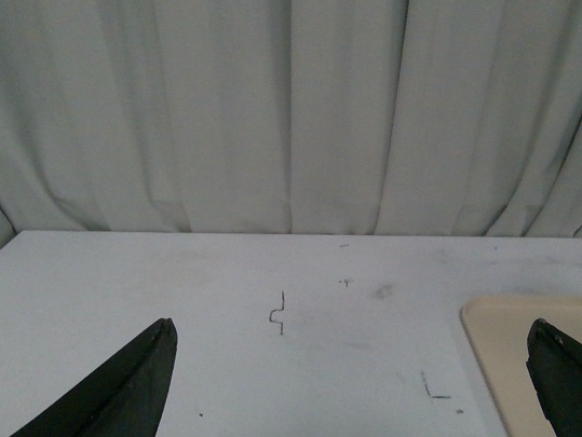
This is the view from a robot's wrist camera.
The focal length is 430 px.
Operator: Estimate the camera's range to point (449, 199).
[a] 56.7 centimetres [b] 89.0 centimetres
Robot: a
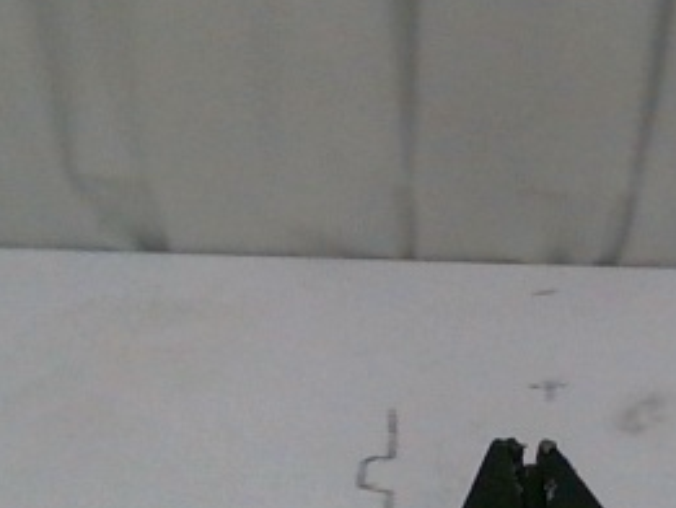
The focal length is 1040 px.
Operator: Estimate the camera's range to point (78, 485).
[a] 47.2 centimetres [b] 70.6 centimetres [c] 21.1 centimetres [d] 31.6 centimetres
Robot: a
